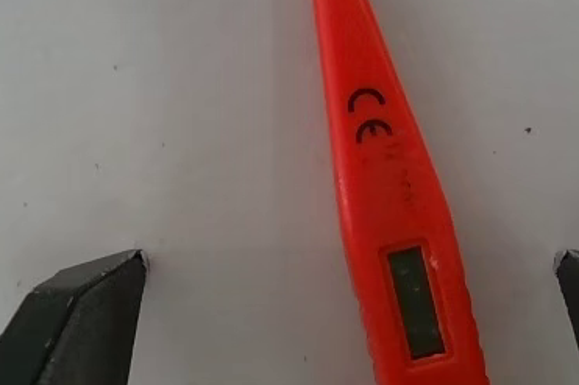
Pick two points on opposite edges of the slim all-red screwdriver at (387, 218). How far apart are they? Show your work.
True span ~ 1.5 cm
Edges: (342, 230), (447, 204)
Apparent span = sqrt((447 - 342)**2 + (230 - 204)**2) = 108 px
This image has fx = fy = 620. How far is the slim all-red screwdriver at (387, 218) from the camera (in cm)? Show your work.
Distance from the camera = focal length * true span / apparent span = 620 * 1.5 / 108 = 8.6 cm
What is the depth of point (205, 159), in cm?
9.8
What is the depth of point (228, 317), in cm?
10.1
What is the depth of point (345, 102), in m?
0.087
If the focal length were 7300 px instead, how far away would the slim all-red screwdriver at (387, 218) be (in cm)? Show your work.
Distance from the camera = focal length * true span / apparent span = 7300 * 1.5 / 108 = 101.4 cm
